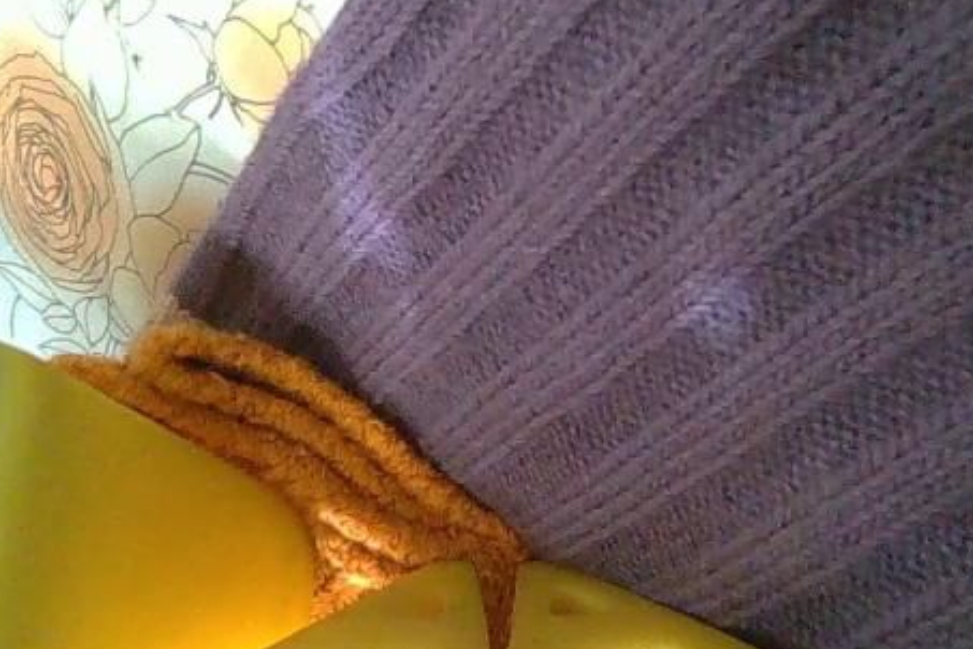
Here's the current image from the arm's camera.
Say whether the arm needs to shift left or right to align with the orange knitted cuff.
left
Compute the depth of the orange knitted cuff in camera coordinates. Answer in cm. Number only.
9
